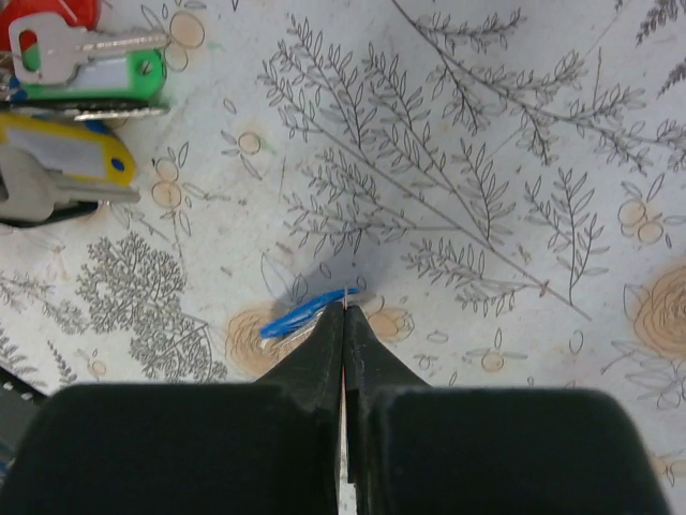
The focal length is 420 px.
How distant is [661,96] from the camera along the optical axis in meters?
0.13

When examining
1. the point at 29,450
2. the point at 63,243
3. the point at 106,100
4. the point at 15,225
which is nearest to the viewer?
the point at 29,450

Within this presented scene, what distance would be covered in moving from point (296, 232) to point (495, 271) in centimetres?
7.9

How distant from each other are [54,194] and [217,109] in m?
0.06

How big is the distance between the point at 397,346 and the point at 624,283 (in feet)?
0.30

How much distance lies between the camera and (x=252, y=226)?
168 millimetres

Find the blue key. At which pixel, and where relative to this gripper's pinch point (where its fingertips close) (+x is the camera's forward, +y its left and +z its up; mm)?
(303,312), offset (27, 17, -2)

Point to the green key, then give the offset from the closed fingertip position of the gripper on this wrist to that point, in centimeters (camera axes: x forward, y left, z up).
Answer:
(107, 77), offset (-0.2, 8.4, 8.4)

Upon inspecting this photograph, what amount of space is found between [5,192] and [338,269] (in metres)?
0.11

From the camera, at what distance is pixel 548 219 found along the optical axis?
151 millimetres

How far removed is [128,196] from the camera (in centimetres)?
15.7

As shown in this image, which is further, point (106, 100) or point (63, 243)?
point (63, 243)

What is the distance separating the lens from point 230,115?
15.3cm

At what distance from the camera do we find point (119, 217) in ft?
0.57

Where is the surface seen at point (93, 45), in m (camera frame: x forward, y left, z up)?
(0.147, 0.090, 0.077)

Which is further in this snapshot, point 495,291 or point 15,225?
point 495,291

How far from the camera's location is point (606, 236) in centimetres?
15.1

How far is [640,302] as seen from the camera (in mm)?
158

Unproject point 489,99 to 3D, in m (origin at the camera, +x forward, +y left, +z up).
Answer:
(0.140, -0.048, 0.055)
